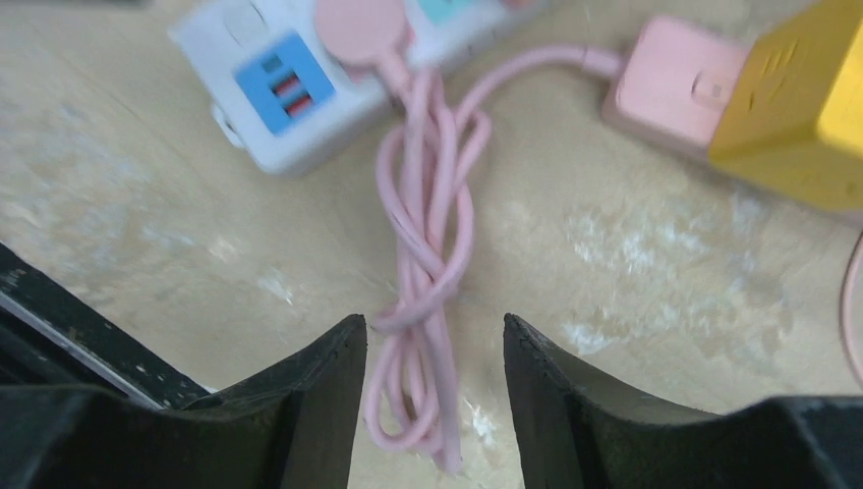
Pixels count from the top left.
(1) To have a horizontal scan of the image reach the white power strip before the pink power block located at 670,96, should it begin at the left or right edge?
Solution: Left.
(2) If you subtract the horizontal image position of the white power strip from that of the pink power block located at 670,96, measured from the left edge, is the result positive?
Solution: Yes.
